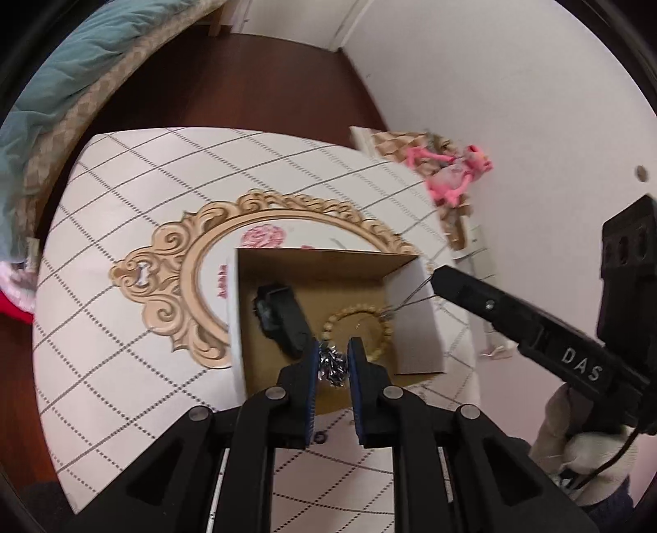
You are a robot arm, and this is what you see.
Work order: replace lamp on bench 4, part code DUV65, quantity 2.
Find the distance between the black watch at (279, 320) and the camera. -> 18.7 cm
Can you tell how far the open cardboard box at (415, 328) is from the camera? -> 24.4 cm
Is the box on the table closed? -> no, it's open
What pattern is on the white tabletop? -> diamond grid of dark lines
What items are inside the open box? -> black watch, beaded bracelet, shiny silver object
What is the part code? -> DUV65
